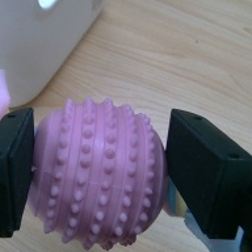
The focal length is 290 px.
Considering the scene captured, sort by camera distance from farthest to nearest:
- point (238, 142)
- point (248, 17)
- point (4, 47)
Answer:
point (248, 17) > point (238, 142) > point (4, 47)

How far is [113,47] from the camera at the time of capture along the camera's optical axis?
27.5cm

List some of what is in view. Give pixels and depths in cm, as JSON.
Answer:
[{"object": "pink spiked ball", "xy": [99, 168], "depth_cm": 9.3}]

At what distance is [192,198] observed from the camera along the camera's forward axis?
0.305 feet

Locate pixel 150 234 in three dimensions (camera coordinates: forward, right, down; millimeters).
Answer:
(209, 16, 77)

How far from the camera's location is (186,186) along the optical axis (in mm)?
96

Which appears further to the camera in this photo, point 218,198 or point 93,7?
point 93,7

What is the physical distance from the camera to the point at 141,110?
0.250 metres

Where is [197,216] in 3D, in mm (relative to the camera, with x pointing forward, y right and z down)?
(90, 21, 27)

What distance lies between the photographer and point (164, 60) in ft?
0.907

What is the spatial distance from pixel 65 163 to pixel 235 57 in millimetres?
244

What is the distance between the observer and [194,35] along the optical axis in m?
0.295

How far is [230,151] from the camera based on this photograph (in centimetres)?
8.2

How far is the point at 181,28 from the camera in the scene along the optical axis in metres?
0.297

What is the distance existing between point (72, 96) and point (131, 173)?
0.165 meters

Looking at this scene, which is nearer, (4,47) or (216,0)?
(4,47)

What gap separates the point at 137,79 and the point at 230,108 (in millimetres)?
83
